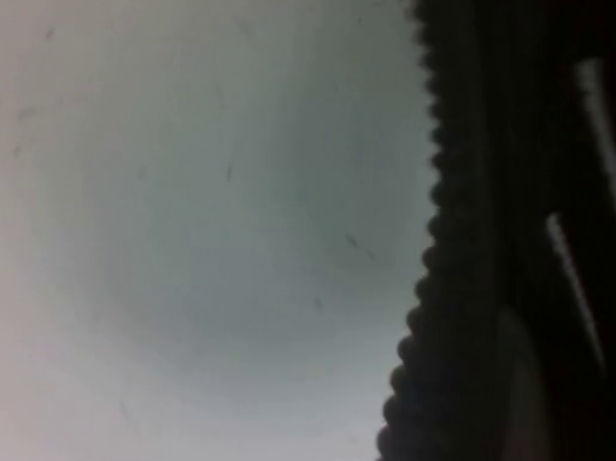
the point at (300, 106)/the point at (546, 19) farther from lens:
The point at (300, 106).
the point at (426, 228) range from camera:
242 millimeters.
the point at (267, 140) depth:
237 millimeters.
depth of the point at (258, 260):
245 millimeters.
the point at (335, 348) observed depth:
251 millimeters.
distance from camera to the point at (6, 236):
244 millimeters.
Euclidean distance the point at (335, 348) to the point at (258, 260):
41 millimeters.
